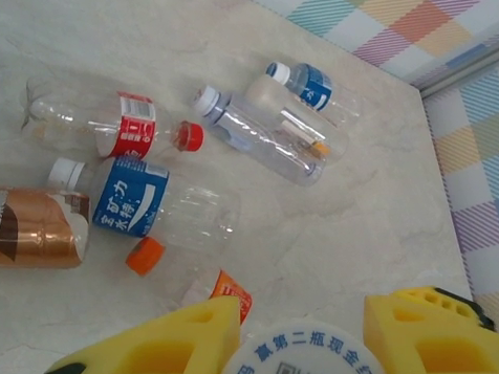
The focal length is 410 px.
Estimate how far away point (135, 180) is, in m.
0.34
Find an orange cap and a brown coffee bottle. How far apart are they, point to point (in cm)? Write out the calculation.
Orange cap: pixel (143, 257), depth ≈ 34.2 cm
Brown coffee bottle: pixel (22, 225), depth ≈ 27.4 cm
Gap in the image plane ≈ 6.6 cm
Depth gap = 34.2 − 27.4 = 6.8 cm
Straight-line distance = √(gap in the image plane² + depth gap²) = √(6.6² + 6.8²) = 9.5 cm
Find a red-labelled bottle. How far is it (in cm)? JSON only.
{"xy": [107, 125], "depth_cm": 34.6}
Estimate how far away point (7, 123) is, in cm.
34.4
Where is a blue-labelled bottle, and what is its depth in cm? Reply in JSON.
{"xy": [143, 204], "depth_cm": 34.0}
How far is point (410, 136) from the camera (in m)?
0.84
